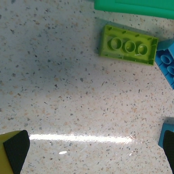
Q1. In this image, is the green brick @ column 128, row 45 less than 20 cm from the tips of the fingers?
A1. Yes

